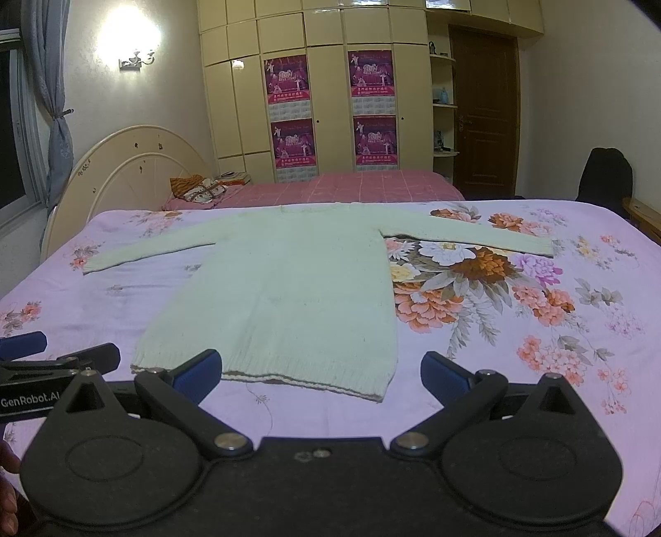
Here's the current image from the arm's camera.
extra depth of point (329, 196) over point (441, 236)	1.20 metres
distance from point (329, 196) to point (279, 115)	1.34 metres
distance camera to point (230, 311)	0.44 metres
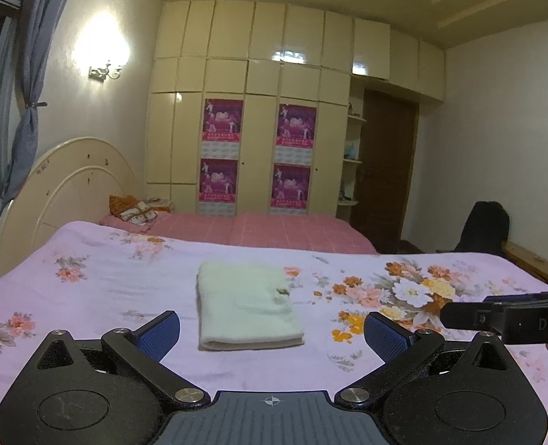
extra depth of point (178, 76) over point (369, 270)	1.65 metres
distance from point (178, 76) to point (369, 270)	2.64 metres
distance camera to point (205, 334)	0.51 metres
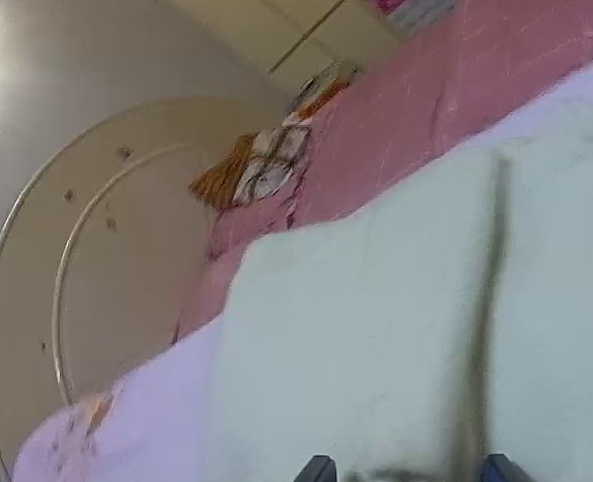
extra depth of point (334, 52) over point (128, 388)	1.93 metres
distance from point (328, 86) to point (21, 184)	1.34 metres
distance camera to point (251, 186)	1.91 metres
